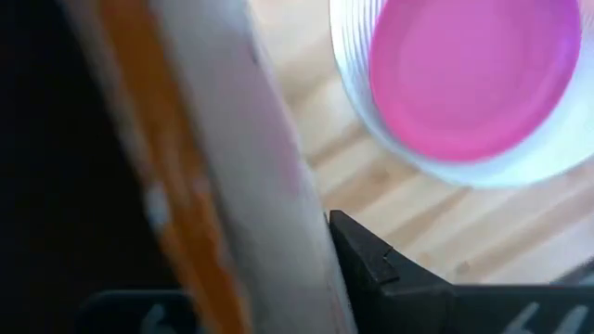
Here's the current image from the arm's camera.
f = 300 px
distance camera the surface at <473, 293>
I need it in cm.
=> 3cm
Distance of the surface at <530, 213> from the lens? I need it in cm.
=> 35cm
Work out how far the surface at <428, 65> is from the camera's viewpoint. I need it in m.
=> 0.29m
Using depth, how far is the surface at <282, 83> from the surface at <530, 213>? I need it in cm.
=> 32cm
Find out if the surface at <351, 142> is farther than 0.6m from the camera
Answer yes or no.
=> no
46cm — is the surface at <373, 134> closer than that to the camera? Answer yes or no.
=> yes
